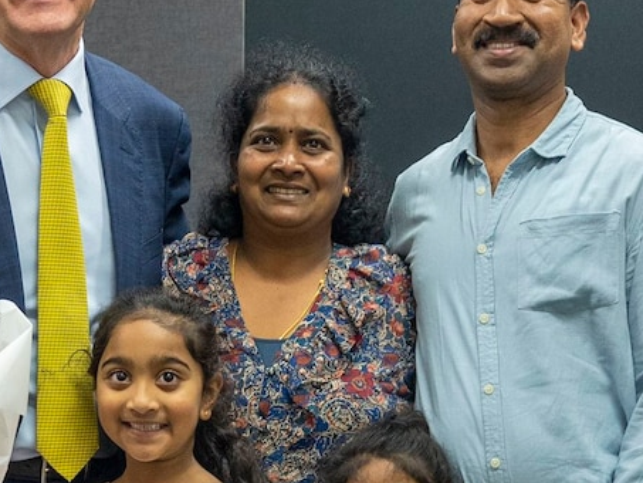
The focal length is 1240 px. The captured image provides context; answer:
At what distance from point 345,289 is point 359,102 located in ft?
1.22

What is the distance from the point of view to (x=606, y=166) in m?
2.24

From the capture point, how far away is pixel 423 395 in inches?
90.0

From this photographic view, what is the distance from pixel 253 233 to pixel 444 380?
0.45 meters

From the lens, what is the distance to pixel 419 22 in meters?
3.14

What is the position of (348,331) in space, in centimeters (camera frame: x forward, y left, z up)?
(226, -5, -16)

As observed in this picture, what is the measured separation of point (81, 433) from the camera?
7.07 ft

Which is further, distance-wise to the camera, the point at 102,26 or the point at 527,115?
the point at 102,26

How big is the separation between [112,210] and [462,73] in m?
1.21

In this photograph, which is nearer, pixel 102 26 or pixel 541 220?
pixel 541 220

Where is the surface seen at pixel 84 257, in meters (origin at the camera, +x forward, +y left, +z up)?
(2.19, 0.42, -0.03)

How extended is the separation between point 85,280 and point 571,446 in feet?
2.91

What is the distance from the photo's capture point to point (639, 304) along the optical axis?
2.20m

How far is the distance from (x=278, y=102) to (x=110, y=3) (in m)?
1.14

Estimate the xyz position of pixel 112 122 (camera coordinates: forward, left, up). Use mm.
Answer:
(2303, 390, 222)

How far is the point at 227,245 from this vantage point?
2.39 m

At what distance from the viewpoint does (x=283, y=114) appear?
7.58 feet

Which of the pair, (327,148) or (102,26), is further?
(102,26)

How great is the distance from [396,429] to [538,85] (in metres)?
0.67

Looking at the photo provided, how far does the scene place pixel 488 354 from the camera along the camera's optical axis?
7.27 ft

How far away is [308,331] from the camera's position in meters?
2.24
